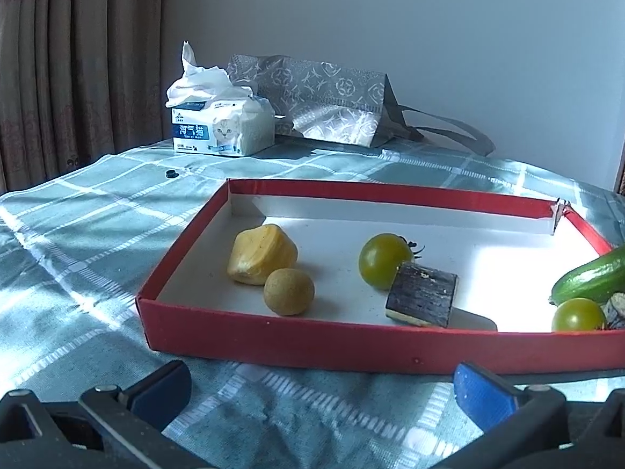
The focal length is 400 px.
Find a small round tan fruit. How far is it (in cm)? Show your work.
Location: (289, 290)
Edge pixels: (263, 292), (314, 292)
Size in the image = 314 - 263 = 51 px
Physical size ~ 2.9 cm
Distance = focal length * physical size / size in the image = 400 * 2.9 / 51 = 22.7 cm
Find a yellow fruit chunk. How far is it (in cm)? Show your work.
Location: (260, 251)
Edge pixels: (228, 274), (287, 236)
Size in the image = sqrt((287 - 228)**2 + (274 - 236)**2) = 70 px
Physical size ~ 4.6 cm
Distance = focal length * physical size / size in the image = 400 * 4.6 / 70 = 26.3 cm
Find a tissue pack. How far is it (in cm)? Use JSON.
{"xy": [221, 127], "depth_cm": 52.4}
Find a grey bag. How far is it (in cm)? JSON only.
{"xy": [322, 101], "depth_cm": 58.9}
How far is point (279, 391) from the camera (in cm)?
18.5
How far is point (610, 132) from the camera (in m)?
0.58
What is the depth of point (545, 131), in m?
0.67
